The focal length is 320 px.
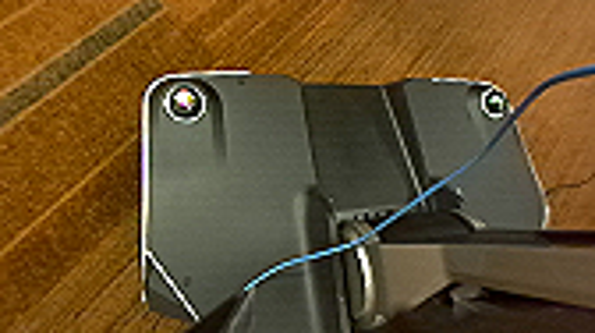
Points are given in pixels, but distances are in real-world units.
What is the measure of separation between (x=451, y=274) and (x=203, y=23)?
749mm

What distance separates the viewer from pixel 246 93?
1.544 feet

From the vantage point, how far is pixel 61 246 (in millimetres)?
619

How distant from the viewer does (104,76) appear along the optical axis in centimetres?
70.5

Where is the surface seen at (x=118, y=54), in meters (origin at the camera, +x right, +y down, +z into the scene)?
(-0.401, -0.251, 0.721)

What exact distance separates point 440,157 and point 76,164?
707mm

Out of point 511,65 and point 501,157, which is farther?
point 511,65

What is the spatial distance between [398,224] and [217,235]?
0.715ft

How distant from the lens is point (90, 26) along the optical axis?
71.7 cm

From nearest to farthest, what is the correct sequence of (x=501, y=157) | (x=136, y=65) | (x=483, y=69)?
1. (x=501, y=157)
2. (x=136, y=65)
3. (x=483, y=69)

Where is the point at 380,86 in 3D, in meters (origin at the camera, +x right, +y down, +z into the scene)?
(0.155, -0.149, 0.597)

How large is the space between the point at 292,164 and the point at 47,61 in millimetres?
604

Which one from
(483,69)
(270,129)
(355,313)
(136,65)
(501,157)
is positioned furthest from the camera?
(483,69)

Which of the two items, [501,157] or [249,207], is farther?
[501,157]

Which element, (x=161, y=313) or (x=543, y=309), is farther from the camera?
(x=161, y=313)

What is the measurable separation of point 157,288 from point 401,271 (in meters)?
0.272

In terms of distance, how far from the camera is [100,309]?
0.598 meters

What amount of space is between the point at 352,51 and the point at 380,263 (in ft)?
2.222

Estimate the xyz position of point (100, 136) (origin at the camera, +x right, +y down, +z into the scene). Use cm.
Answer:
(-41.7, -6.4, 68.1)

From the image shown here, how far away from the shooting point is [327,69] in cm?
84.3

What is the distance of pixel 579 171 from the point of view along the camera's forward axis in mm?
958

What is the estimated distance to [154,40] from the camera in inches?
29.54

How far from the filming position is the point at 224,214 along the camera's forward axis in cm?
40.9
